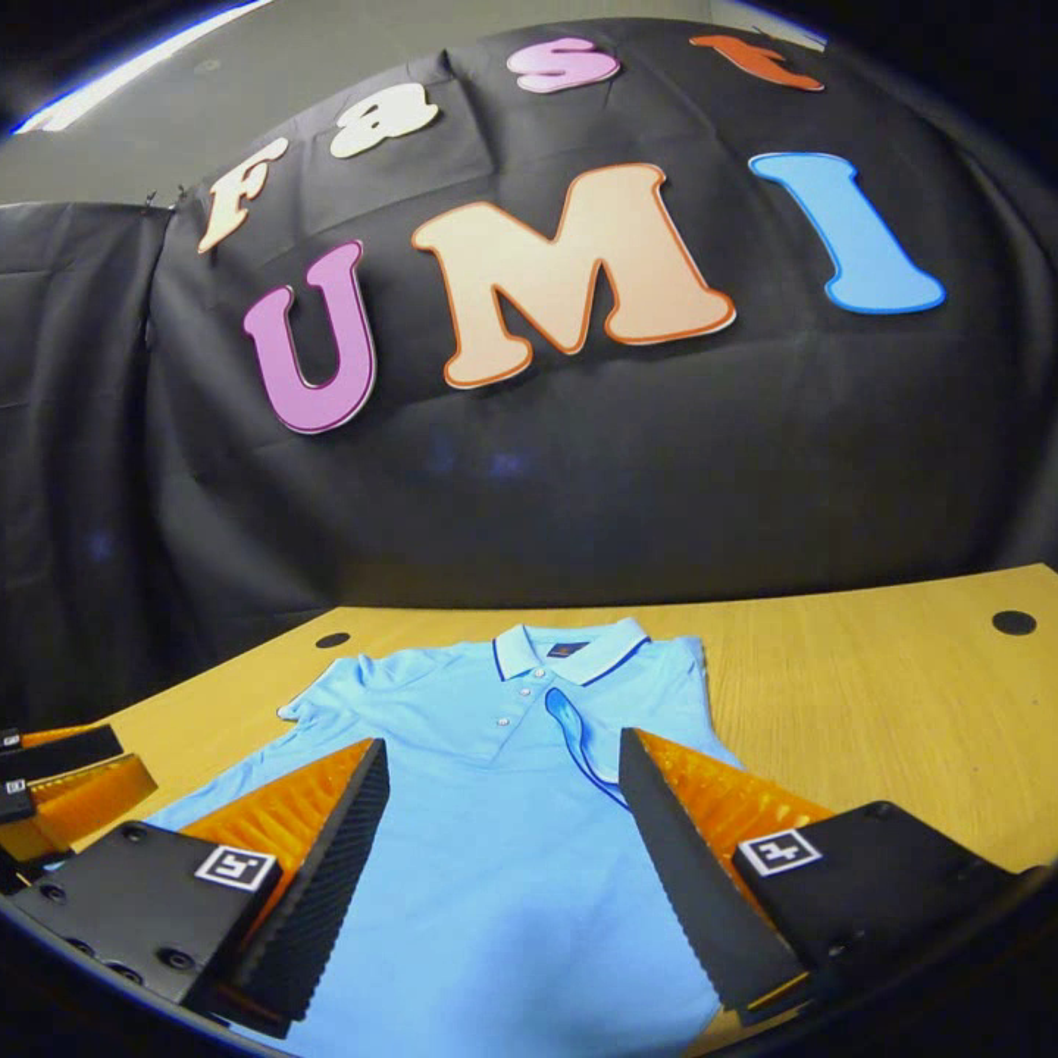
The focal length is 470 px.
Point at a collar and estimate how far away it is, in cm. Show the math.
Location: (620, 637)
Edges: (495, 658), (637, 648)
Size in pixels = sqrt((637 - 495)^2 + (658 - 648)^2) = 142 px
Actual size ≈ 15.3 cm
Distance = focal length * actual size / size in pixels = 470 * 15.3 / 142 = 50.6 cm
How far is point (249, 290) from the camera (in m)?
0.648
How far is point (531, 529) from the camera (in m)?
0.606
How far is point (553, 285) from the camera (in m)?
0.496
